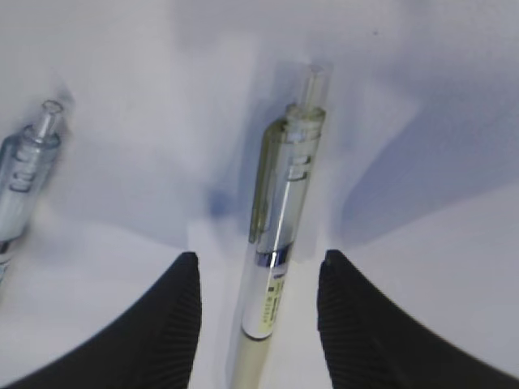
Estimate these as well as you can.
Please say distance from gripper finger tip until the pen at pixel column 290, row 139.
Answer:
Around 39 mm, I'd say.
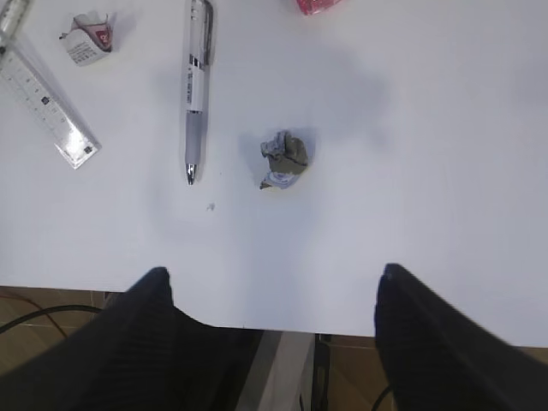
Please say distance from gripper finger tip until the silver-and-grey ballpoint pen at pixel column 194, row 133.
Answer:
Around 214 mm, I'd say.
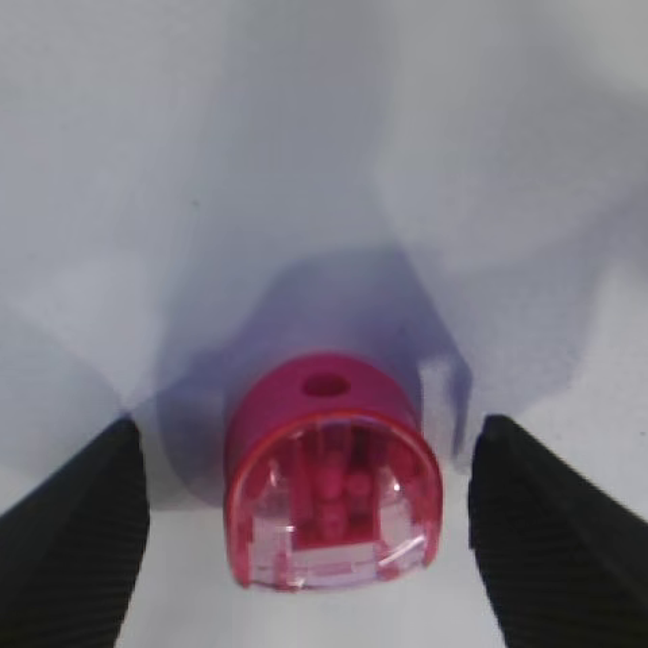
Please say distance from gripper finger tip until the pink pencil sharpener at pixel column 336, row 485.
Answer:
Around 14 mm, I'd say.
